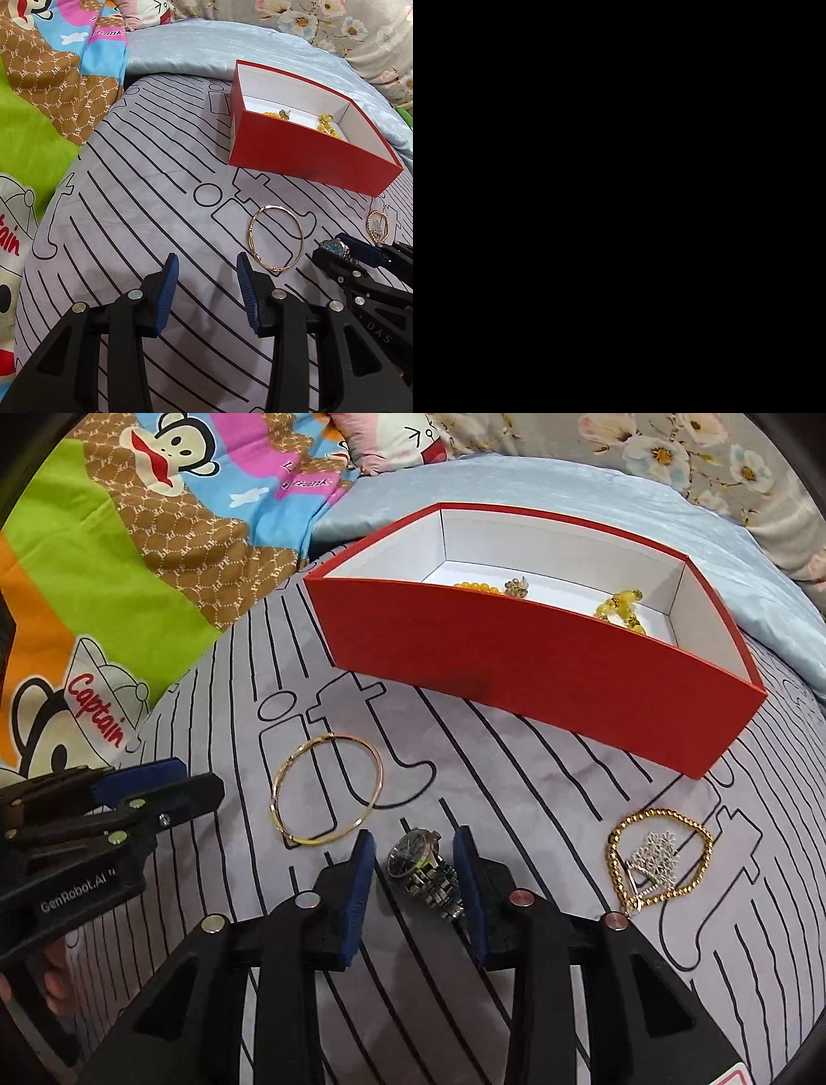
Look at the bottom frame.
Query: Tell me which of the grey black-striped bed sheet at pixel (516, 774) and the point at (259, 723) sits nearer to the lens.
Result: The grey black-striped bed sheet at pixel (516, 774)
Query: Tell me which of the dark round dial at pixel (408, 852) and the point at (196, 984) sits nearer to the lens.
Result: The point at (196, 984)
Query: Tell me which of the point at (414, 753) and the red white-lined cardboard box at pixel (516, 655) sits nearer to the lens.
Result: The red white-lined cardboard box at pixel (516, 655)
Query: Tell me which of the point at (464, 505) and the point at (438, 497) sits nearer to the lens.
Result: The point at (464, 505)
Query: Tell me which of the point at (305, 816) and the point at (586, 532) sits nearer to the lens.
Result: The point at (305, 816)
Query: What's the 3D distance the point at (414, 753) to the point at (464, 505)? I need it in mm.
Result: 233 millimeters
